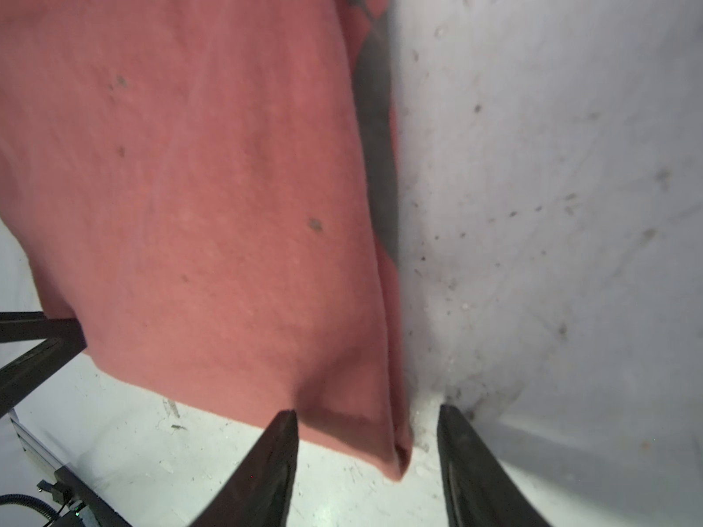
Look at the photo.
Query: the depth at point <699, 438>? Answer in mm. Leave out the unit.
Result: 62
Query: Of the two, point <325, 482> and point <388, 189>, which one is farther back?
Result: point <325, 482>
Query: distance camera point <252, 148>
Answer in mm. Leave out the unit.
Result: 79
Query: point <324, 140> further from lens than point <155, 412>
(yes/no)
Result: No.
